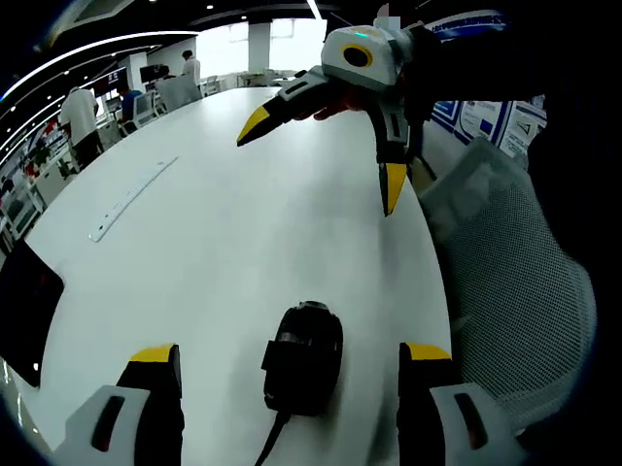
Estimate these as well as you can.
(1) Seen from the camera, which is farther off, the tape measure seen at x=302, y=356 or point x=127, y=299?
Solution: Point x=127, y=299 is farther.
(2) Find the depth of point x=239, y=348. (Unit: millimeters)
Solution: I'd estimate 181 millimeters.
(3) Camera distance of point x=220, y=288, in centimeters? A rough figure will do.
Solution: I'd say 22 centimeters.
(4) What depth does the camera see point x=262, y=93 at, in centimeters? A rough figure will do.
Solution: I'd estimate 108 centimeters.
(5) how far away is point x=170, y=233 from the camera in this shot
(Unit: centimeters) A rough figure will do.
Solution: Roughly 27 centimeters.
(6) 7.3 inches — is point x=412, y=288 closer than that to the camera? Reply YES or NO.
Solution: NO
